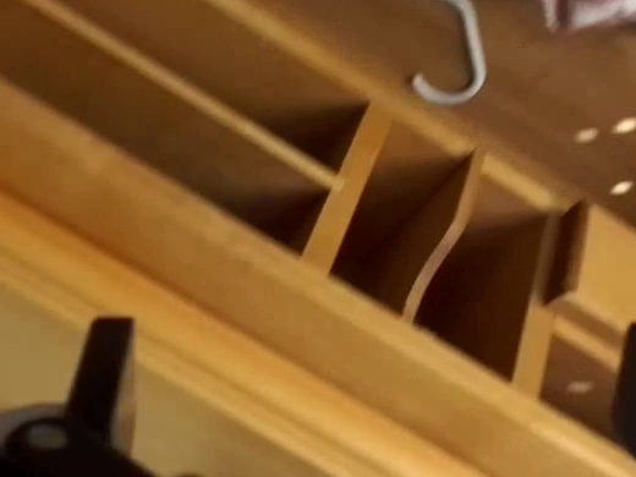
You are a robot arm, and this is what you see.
Depth check: is the spot at (564, 473) in front of the spot at (564, 235) from the camera's point of view?
Answer: Yes.
Is the separation between the spot at (251, 378) and the camera under 200 mm?
Answer: No.
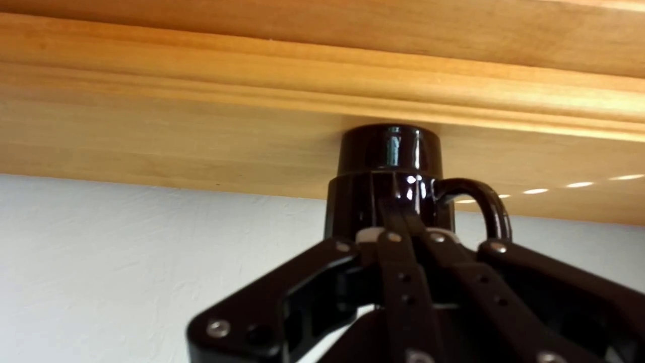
Depth check: is the spot at (412, 227) in front of the spot at (407, 39) from the camera's point of view?
Answer: Yes.
Is the separation between the mug at (385, 162) and the camera under 430 mm?
Answer: Yes.
